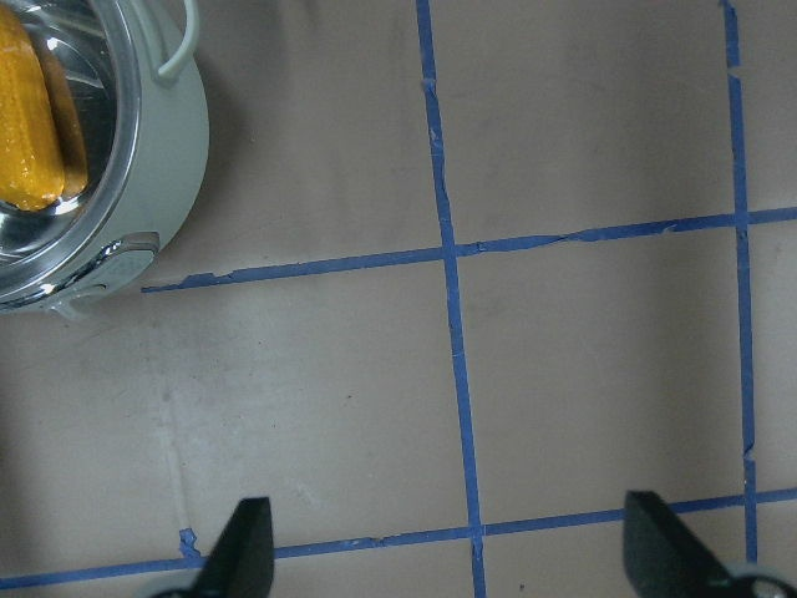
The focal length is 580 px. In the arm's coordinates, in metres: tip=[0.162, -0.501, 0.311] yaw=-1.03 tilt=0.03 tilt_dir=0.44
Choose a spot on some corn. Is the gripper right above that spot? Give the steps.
Corn: at (31, 162)
Spot straight below the gripper: (416, 346)
Gap right in the picture ≈ -0.246 m
Gap up in the picture ≈ 0.136 m
Picture right, in the arm's axes = (cos(yaw), sin(yaw)) = (cos(-1.03), sin(-1.03)) = (0.515, -0.857)
Picture up, in the arm's axes = (-sin(yaw), cos(yaw)) = (0.857, 0.515)
Move = gap right * picture right + gap up * picture up = -0.246 * (0.515, -0.857) + 0.136 * (0.857, 0.515) = (-0.010, 0.281) m
Goal = tip + move = (0.162, -0.501) + (-0.010, 0.281) = (0.152, -0.220) m
Length of the move = sqrt((-0.010)^2 + 0.281^2) = 0.281 m
Lined up (within 0.02 m)? 0.281 >= 0.02, so no
